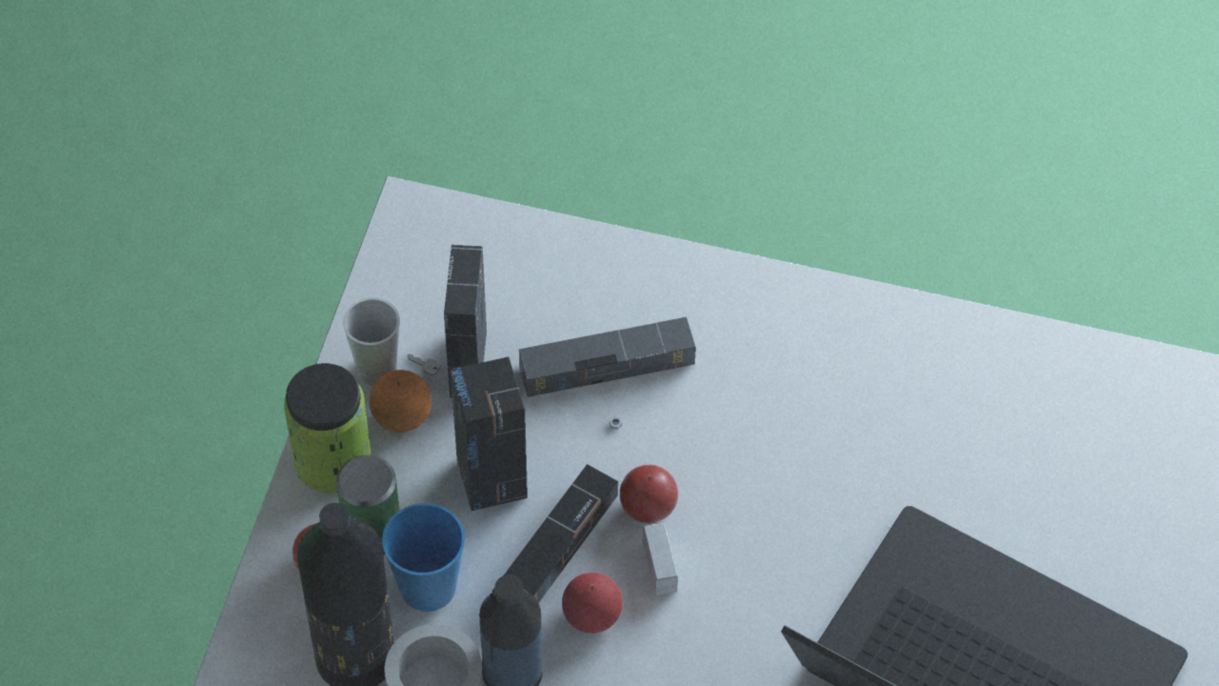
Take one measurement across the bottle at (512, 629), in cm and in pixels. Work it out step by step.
True size ≈ 6.4 cm
Endpoints: (480, 631), (541, 629)
Size in pixels = sqrt((541 - 480)^2 + (631 - 629)^2) = 61 px
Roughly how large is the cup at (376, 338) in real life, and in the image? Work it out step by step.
True size ≈ 8.9 cm
Endpoints: (364, 298), (387, 372)
Size in pixels = sqrt((387 - 364)^2 + (372 - 298)^2) = 77 px
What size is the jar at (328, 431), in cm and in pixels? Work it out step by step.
True size ≈ 13.1 cm
Endpoints: (317, 364), (336, 475)
Size in pixels = sqrt((336 - 317)^2 + (475 - 364)^2) = 113 px
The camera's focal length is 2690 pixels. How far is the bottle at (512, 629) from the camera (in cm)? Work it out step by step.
Depth = focal length * true size / size in pixels = 2690 * 6.4 / 61 = 282.2 cm
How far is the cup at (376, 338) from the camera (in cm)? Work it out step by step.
Depth = focal length * true size / size in pixels = 2690 * 8.9 / 77 = 310.9 cm
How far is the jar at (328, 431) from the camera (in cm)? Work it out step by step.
Depth = focal length * true size / size in pixels = 2690 * 13.1 / 113 = 311.8 cm
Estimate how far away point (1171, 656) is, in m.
2.951
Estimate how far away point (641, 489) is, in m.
3.006
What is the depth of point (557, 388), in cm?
314.1
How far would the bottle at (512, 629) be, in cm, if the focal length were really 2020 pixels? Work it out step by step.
Depth = focal length * true size / size in pixels = 2020 * 6.4 / 61 = 211.9 cm
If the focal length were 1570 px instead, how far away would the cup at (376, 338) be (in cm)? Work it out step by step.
Depth = focal length * true size / size in pixels = 1570 * 8.9 / 77 = 181.5 cm
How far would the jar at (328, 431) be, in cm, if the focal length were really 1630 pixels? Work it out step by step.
Depth = focal length * true size / size in pixels = 1630 * 13.1 / 113 = 189.0 cm
